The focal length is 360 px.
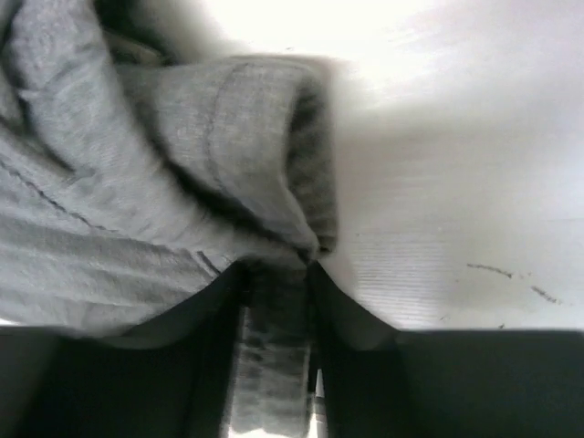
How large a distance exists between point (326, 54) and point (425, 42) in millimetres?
24

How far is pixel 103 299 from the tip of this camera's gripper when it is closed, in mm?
93

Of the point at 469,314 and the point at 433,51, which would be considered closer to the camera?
the point at 433,51

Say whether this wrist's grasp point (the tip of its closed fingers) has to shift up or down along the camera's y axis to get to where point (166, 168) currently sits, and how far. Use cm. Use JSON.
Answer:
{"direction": "up", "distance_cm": 3.3}

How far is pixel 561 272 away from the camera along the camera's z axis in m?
0.115

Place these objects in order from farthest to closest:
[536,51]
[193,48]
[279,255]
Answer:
[279,255] > [193,48] > [536,51]

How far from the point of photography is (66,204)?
4.89 inches

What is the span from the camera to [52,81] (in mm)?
100

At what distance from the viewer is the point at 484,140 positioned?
9.3cm

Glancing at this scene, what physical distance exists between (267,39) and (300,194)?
48 mm

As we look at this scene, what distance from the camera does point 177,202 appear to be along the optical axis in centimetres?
11.4

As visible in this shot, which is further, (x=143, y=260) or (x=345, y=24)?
(x=143, y=260)

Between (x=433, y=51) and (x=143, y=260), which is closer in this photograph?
(x=433, y=51)

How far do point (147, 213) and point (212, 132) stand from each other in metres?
0.038

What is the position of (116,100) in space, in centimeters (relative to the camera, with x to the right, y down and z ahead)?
(-5.0, -3.4, 9.9)

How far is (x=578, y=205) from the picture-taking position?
0.322 ft

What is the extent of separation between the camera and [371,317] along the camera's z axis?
0.283 ft

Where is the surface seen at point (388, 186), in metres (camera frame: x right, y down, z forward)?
(0.030, -0.011, 0.112)

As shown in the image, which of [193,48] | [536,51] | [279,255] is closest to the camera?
[536,51]

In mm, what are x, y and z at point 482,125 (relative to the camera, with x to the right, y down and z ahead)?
(49, -25, 91)

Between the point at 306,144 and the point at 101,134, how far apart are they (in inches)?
2.39

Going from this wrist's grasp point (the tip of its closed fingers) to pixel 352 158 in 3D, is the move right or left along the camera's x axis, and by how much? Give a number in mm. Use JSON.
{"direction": "right", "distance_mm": 24}

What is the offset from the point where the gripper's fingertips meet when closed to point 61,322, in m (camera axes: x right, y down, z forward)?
(-0.127, 0.042, 0.050)

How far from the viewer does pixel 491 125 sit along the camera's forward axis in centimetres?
9.0

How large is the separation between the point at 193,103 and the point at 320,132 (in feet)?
0.122

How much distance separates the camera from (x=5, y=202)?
13.7 centimetres

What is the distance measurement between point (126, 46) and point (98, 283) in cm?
11.1
